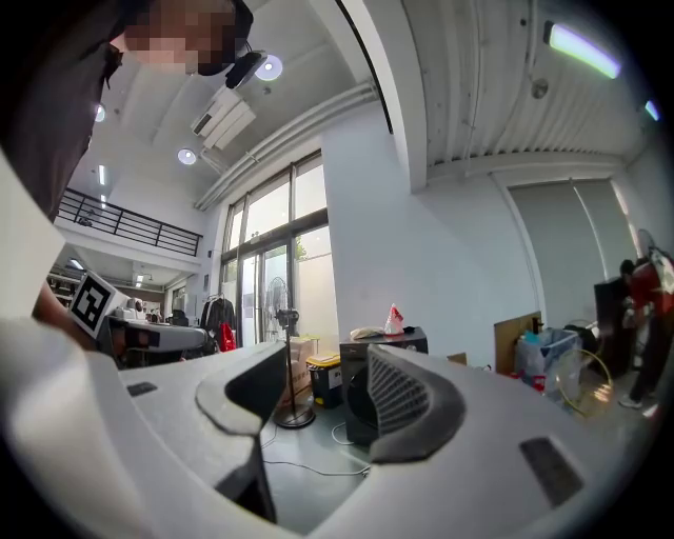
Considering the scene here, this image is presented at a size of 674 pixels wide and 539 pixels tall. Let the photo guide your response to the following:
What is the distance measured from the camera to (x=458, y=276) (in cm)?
143.3

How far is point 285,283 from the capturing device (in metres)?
2.863

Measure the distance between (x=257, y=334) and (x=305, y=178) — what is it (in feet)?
11.285

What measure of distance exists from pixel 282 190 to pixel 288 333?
127.87 inches

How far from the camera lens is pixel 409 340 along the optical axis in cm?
90.1

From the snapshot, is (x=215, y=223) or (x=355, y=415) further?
(x=215, y=223)

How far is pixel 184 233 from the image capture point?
12.842 feet

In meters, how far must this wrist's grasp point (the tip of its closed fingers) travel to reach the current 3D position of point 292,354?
2.146

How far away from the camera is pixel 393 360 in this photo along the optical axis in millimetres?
75

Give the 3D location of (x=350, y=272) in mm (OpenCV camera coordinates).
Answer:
(238, 37, 1998)

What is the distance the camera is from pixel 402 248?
175.6 centimetres

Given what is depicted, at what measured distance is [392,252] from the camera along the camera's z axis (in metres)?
1.806

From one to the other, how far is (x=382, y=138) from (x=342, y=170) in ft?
2.932

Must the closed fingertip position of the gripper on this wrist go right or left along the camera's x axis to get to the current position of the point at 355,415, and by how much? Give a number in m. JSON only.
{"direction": "right", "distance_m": 0.185}

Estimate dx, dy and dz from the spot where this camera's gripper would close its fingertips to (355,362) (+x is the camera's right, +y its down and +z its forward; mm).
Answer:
(176, 604, 910)

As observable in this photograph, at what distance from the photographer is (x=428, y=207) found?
169.4 cm

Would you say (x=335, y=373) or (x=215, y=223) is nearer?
(x=335, y=373)

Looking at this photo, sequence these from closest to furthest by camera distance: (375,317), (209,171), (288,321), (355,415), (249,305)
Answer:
(355,415)
(288,321)
(375,317)
(249,305)
(209,171)

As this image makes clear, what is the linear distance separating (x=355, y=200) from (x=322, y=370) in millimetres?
2185

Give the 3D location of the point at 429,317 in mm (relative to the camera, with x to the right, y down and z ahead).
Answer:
(1038, 513, 1497)

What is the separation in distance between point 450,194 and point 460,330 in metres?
1.588

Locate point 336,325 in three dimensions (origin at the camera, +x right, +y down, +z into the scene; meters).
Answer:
(0.076, 0.840, 2.278)

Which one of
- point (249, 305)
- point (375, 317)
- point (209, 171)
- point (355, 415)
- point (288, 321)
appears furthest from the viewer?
point (209, 171)

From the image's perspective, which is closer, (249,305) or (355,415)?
(355,415)

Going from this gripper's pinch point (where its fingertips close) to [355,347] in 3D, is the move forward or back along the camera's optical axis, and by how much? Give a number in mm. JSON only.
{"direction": "forward", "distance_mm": 933}

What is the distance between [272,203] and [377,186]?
8.366 feet

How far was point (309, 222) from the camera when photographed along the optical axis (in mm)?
2807
